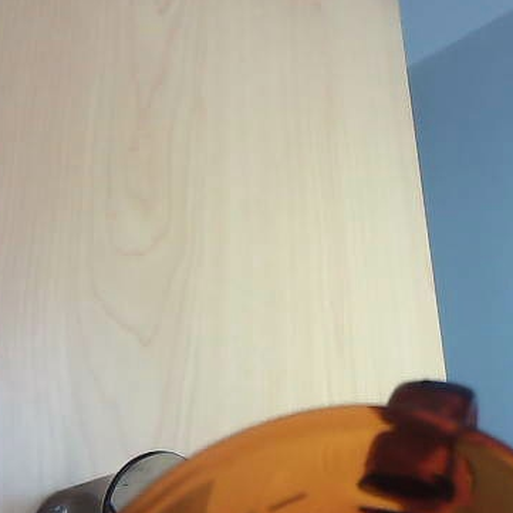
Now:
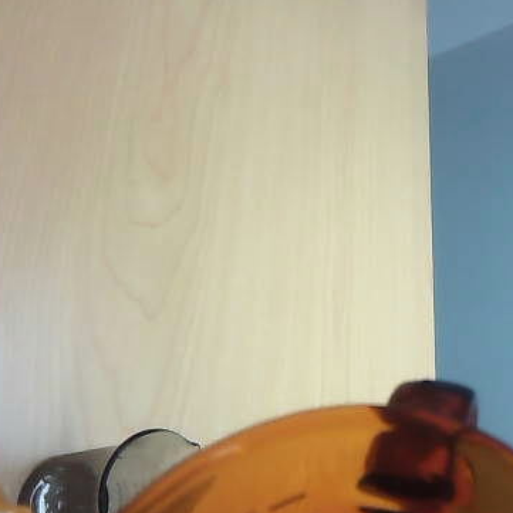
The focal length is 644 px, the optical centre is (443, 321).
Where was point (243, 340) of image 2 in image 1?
[243, 358]
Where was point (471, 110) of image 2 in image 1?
[460, 110]
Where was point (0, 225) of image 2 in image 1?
out of view
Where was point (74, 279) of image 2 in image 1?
[65, 314]
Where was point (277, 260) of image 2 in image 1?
[270, 276]
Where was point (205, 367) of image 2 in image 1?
[206, 389]
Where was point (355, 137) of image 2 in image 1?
[339, 147]
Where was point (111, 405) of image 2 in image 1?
[114, 435]
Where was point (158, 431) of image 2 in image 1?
[160, 453]
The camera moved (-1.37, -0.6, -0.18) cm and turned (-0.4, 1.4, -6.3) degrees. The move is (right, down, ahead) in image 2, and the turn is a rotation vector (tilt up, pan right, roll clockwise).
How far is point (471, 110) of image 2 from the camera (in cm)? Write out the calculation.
Same point in image 1: (460, 110)
Lens distortion: small
With the camera's turn undone = (460, 110) rotated by (0.4, -1.4, 6.3) degrees = (468, 107)
Parallax in x = 468 − 471 = -3 px, too small to triangulate
Depth by eye ≈ 228.1 cm
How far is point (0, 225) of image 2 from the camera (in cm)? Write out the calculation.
Same point in image 1: out of view, so can't triangulate
Depth by eye ≈ 31.0 cm
